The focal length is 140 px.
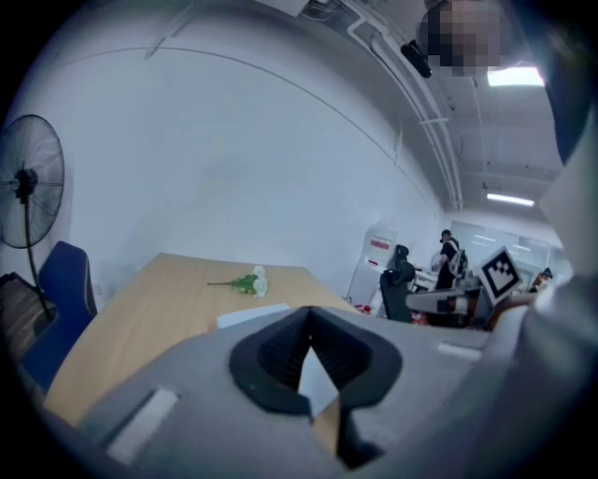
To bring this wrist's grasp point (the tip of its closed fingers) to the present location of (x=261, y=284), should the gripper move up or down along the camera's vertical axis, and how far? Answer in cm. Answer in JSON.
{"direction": "down", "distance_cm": 15.4}

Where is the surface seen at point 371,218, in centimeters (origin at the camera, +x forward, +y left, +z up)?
(145.4, -73.4, 22.0)

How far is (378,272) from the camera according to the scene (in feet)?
4.323

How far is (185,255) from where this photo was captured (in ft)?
2.301

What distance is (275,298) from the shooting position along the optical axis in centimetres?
59.9

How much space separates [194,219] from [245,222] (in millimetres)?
305

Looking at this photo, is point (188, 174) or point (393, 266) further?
point (393, 266)

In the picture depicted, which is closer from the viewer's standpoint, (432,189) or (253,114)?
(253,114)

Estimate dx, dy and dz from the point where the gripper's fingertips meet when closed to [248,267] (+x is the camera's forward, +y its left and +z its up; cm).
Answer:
(73.5, 36.3, -12.7)

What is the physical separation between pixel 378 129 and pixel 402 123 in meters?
0.878

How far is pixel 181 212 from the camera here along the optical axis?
2.149ft

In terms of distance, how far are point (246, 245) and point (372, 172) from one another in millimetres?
1417

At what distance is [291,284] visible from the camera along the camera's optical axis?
0.779 m

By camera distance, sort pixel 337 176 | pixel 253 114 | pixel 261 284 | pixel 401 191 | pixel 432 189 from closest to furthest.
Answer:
pixel 261 284, pixel 253 114, pixel 337 176, pixel 401 191, pixel 432 189

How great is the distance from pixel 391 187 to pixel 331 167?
1027mm

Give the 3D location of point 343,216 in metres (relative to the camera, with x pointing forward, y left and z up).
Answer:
(1.242, -0.353, 0.199)

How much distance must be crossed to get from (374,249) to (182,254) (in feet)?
5.303

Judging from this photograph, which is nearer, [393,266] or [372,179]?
[372,179]

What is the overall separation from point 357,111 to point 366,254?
153.4 cm

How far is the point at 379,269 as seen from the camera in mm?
1344

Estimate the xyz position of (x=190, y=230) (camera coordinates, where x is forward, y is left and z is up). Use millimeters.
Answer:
(696, 670, 46)

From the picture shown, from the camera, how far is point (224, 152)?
0.704 meters

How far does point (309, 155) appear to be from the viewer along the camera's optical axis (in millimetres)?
976

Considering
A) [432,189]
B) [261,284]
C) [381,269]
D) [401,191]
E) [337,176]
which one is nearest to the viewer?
[261,284]

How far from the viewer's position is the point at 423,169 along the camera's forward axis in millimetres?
2133

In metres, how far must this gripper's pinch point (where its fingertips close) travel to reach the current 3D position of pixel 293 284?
0.715

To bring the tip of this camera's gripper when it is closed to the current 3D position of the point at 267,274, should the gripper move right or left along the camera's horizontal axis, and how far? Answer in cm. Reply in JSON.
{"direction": "left", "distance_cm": 23.0}
